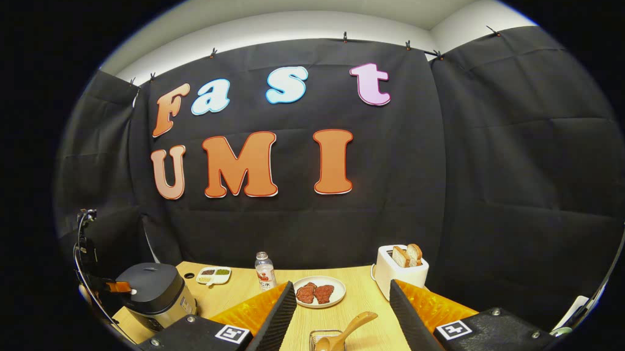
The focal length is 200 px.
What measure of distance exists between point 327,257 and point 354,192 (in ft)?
1.21

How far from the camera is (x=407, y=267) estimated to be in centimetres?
43.6

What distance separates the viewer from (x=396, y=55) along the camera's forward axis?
31.97 inches

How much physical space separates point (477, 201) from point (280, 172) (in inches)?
33.98

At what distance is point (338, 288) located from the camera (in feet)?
1.90

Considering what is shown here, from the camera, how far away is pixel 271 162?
82.8 centimetres

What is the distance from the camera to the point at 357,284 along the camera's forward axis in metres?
0.60

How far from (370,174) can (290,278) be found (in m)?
0.61

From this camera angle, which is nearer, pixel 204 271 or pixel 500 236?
pixel 500 236

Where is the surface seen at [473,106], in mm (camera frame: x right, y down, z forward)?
(693, -389, 596)

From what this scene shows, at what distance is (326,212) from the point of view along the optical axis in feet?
2.71

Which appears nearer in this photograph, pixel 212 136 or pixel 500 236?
pixel 500 236

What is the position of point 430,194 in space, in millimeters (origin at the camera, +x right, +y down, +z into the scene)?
(557, 89, 801)

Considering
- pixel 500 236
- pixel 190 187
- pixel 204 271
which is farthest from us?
pixel 190 187

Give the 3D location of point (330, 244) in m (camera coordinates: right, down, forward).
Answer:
(0.078, 0.356, 0.826)

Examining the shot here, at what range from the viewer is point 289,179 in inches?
32.64

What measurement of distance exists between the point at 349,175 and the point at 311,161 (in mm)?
174

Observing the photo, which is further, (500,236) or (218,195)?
(218,195)

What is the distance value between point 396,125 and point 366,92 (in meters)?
0.23

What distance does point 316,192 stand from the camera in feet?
2.71

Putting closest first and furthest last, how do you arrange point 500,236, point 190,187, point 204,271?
point 500,236 < point 204,271 < point 190,187

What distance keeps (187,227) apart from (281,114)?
0.80 m

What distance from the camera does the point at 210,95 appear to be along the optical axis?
83.7 cm
